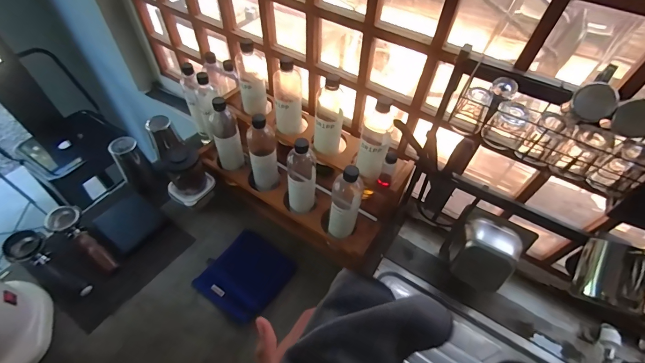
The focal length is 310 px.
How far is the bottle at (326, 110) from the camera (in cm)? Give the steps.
Endpoints: (331, 73), (326, 155)
Physical span ≈ 18.7 cm
Apparent span = √((331 - 326)² + (155 - 73)²) = 82 px
Distance from the camera = focal length × physical span / apparent span = 310 × 18.7 / 82 = 70.7 cm
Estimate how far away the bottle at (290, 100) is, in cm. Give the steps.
Endpoints: (286, 56), (289, 135)
Physical span ≈ 18.7 cm
Apparent span = √((289 - 286)² + (135 - 56)²) = 79 px
Distance from the camera = focal length × physical span / apparent span = 310 × 18.7 / 79 = 73.4 cm
